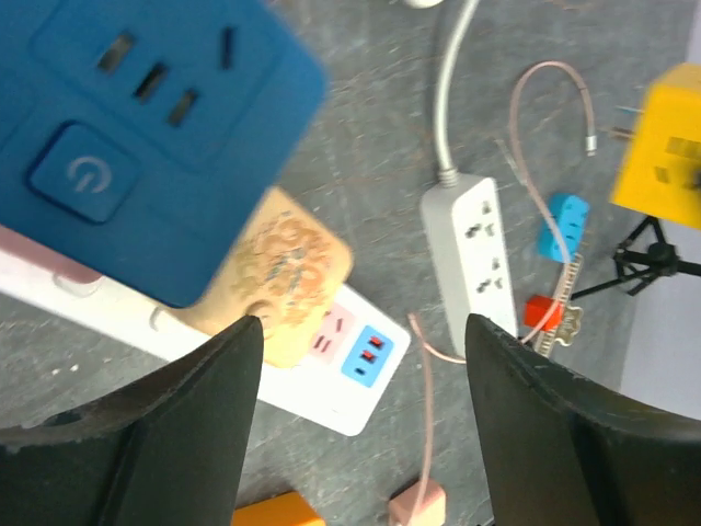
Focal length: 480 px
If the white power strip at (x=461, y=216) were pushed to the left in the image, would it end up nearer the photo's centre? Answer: yes
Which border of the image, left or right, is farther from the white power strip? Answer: left
